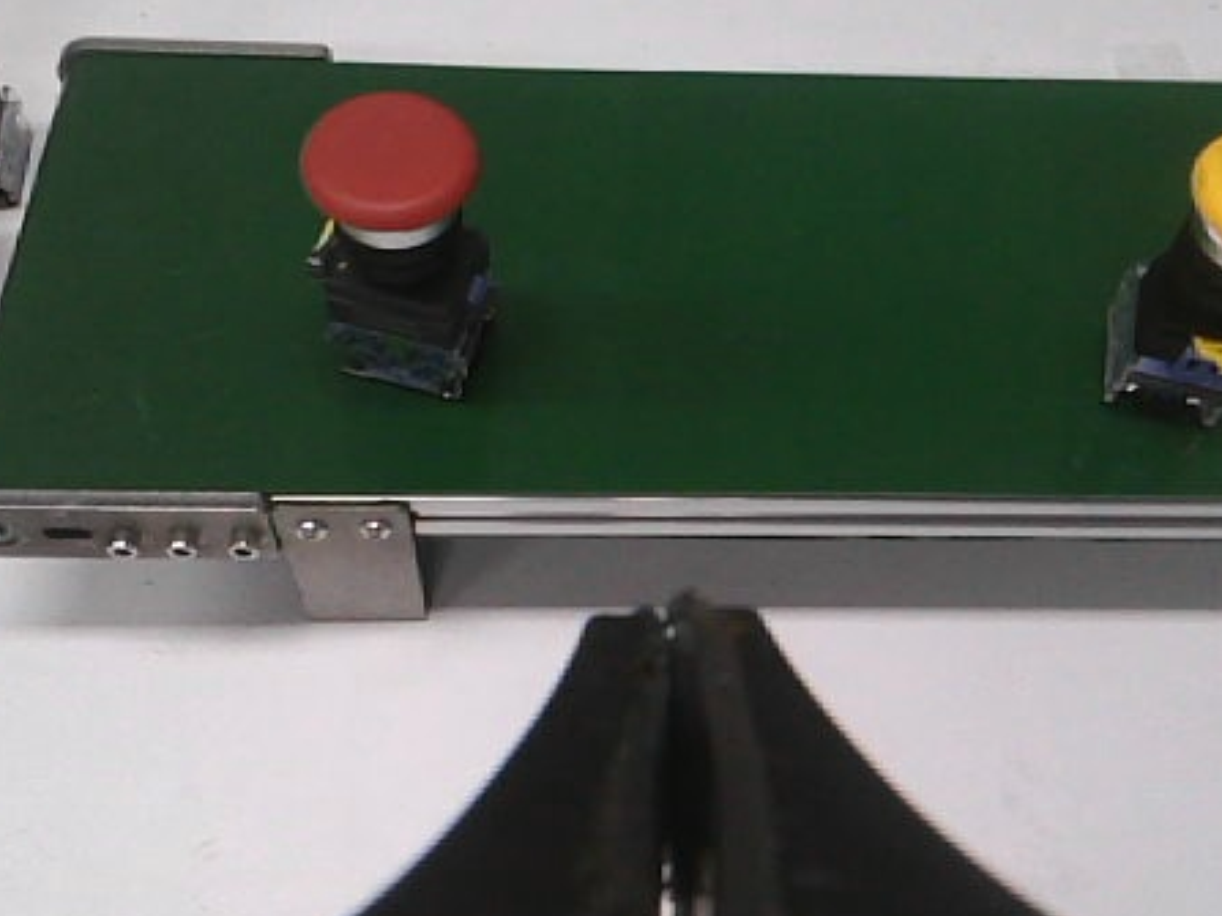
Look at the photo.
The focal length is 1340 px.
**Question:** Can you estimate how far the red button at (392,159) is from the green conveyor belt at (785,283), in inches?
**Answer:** ~4.8 inches

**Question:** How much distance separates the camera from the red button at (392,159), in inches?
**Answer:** Around 11.7 inches.

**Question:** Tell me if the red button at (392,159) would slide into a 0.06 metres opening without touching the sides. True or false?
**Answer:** true

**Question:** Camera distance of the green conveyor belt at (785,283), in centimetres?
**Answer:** Estimated at 37.2 centimetres.

